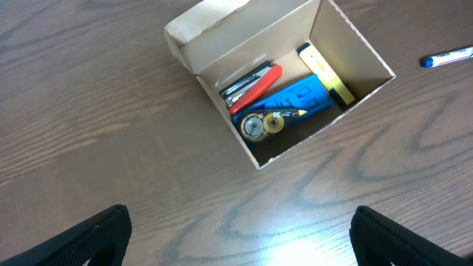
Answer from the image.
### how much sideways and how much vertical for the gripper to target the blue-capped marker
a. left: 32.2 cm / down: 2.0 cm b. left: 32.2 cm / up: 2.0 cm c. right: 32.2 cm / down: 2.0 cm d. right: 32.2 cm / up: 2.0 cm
d

